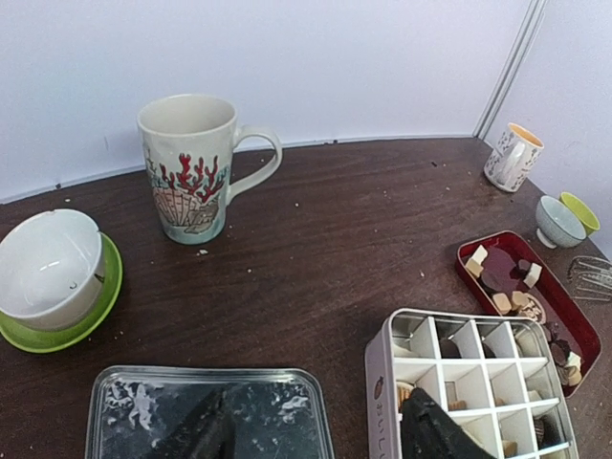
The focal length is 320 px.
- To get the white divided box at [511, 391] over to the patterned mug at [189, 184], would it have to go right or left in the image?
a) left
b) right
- a
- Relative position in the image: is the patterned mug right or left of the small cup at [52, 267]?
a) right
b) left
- a
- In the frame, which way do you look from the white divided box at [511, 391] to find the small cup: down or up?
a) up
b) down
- a
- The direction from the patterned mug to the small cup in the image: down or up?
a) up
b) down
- b
